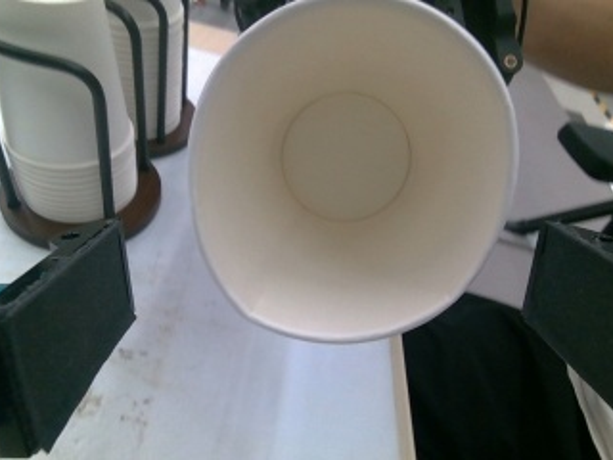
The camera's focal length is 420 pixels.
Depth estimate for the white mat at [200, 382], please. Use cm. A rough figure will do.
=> Roughly 23 cm.
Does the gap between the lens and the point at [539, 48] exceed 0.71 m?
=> No
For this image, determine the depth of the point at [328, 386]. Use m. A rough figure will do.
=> Depth: 0.25 m.
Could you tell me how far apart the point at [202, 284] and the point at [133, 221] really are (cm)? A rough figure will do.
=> They're about 7 cm apart.
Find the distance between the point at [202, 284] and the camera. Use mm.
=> 277 mm or so.
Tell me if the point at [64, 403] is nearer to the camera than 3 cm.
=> No
